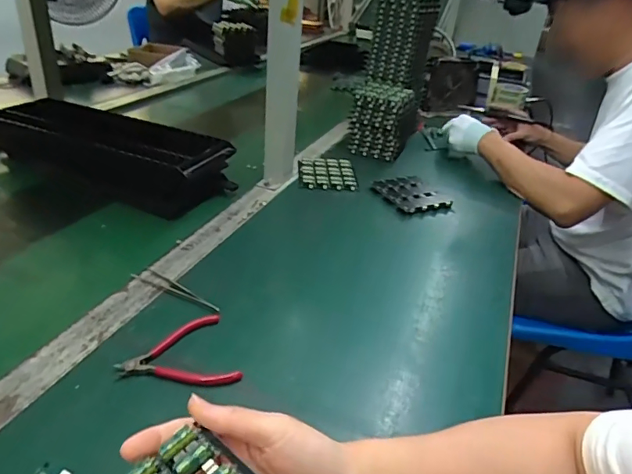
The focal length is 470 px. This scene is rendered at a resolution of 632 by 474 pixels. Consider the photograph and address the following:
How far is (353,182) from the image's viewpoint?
0.875m

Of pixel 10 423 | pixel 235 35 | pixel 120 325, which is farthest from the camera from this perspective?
pixel 235 35

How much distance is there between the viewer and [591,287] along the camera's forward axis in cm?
100.3

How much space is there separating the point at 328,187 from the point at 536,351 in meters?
0.605

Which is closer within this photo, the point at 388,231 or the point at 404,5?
the point at 388,231

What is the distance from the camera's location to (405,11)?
3.320 ft

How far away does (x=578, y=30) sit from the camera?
862 millimetres

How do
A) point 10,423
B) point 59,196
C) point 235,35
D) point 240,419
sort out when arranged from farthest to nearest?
point 235,35 → point 59,196 → point 10,423 → point 240,419

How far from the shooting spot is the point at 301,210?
79.2cm

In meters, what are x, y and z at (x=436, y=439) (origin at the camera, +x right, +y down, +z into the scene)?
(0.090, 0.151, 0.352)

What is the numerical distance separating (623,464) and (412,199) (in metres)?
0.552

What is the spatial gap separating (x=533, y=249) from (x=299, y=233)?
2.163ft

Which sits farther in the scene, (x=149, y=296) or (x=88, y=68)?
(x=88, y=68)

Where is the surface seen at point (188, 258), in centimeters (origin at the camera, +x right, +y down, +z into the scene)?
(-17.1, 2.9, 63.5)

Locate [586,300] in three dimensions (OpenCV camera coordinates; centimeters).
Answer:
(57.5, 13.6, 100.6)

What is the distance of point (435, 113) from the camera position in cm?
132.9

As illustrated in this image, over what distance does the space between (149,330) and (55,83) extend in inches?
31.44

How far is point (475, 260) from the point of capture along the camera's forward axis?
72.2 cm

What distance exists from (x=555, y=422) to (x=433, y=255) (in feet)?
1.093

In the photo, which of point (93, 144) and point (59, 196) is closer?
point (93, 144)

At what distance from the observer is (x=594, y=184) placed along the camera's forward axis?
794mm

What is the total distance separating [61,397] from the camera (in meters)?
0.426

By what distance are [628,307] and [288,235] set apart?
75.2cm
